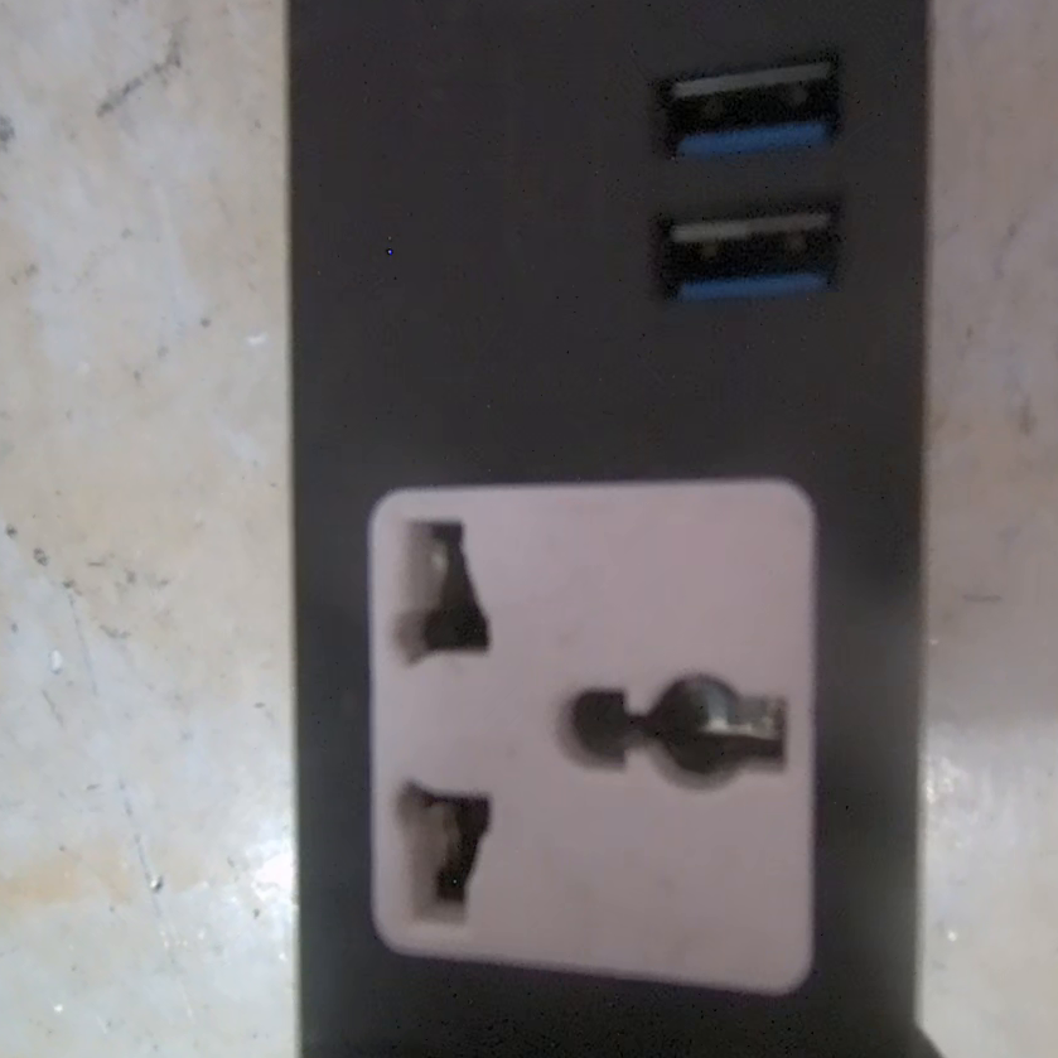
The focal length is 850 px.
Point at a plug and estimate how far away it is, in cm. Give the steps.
Pixel: (592, 622)
Endpoints: (372, 737), (813, 737)
Apparent size = 813 − 372 = 441 px
Real size ≈ 3.4 cm
Distance = focal length × real size / apparent size = 850 × 3.4 / 441 = 6.6 cm
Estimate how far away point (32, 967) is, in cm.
16.4
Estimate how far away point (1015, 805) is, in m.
0.131
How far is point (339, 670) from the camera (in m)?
0.068
